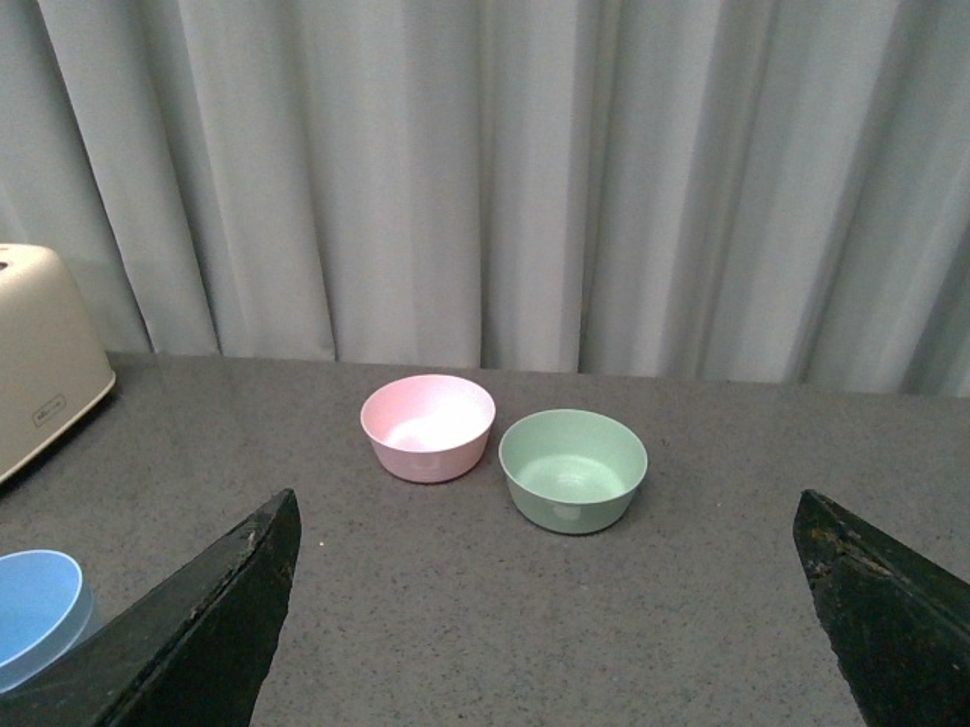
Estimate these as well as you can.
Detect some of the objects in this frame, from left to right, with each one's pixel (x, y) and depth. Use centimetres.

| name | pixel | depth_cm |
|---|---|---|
| blue bowl | [47, 608] | 34.6 |
| cream toaster | [55, 367] | 55.4 |
| pink bowl | [423, 427] | 59.0 |
| green bowl | [569, 471] | 53.0 |
| gray curtain | [734, 190] | 61.5 |

